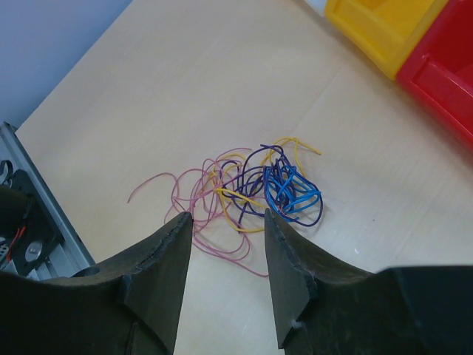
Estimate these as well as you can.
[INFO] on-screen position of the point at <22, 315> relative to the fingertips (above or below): below
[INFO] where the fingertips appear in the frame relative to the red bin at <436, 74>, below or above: below
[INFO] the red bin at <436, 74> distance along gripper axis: 113 mm
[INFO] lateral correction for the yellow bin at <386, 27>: right
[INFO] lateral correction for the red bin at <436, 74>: right
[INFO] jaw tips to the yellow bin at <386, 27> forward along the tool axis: 176 mm
